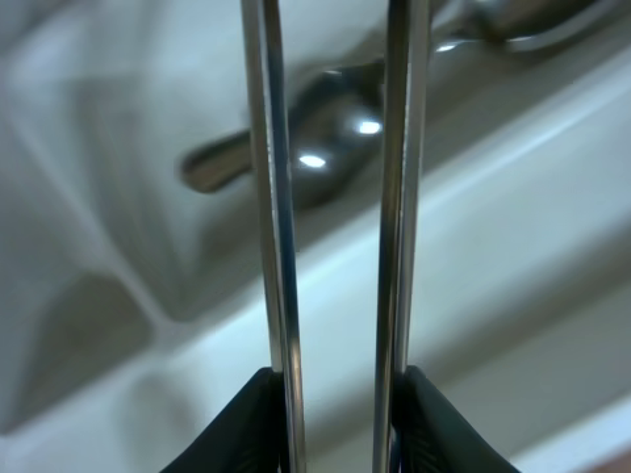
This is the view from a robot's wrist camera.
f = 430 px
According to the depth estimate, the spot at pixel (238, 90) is 17.7 cm from the camera.
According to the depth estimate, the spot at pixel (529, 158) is 16.6 cm from the camera.
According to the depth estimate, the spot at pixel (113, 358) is 16.1 cm from the camera.
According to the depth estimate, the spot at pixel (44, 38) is 14.1 cm from the camera.
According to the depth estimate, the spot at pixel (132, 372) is 15.1 cm from the camera.
